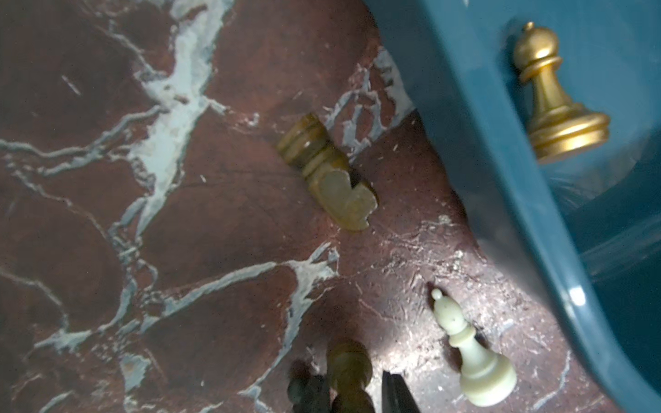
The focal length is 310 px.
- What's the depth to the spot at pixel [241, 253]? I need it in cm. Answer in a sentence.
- The estimated depth of the spot at pixel [241, 253] from the camera is 11.4 centimetres.
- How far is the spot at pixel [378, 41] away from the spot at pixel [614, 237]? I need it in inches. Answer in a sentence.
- The estimated distance from the spot at pixel [614, 237] to the spot at pixel [378, 41] is 4.3 inches.
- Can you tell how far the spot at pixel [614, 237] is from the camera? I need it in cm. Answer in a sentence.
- Looking through the camera, the spot at pixel [614, 237] is about 10.6 centimetres away.
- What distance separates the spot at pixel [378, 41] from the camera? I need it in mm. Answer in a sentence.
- The camera is separated from the spot at pixel [378, 41] by 106 millimetres.
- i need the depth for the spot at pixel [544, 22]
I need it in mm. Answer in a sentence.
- The camera is separated from the spot at pixel [544, 22] by 101 millimetres.
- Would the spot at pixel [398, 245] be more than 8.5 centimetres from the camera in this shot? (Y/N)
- Y
